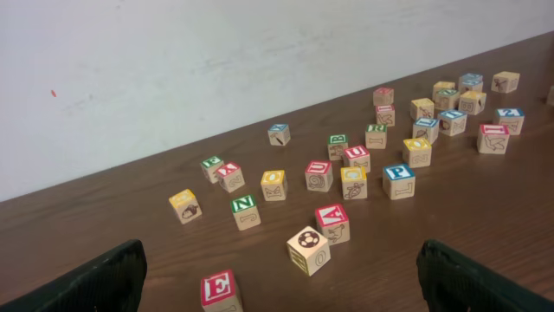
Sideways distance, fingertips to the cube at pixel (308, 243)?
Right by 2.9 cm
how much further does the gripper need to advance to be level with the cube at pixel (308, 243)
14.0 cm
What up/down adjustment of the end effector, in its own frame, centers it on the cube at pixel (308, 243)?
Down by 12.6 cm
